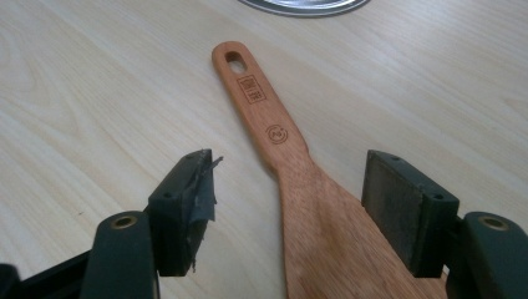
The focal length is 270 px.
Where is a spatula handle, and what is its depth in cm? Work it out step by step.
Pixel: (268, 121)
Edges: (241, 114), (277, 95)
Apparent size = √((277 − 241)² + (114 − 95)²) = 41 px
Actual size ≈ 2.4 cm
Distance from the camera = focal length × actual size / apparent size = 270 × 2.4 / 41 = 15.8 cm
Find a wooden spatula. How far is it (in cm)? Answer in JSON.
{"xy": [344, 264], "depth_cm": 11.7}
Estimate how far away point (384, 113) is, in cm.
16.6
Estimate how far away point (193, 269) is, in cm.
11.7
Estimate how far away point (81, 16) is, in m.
0.193
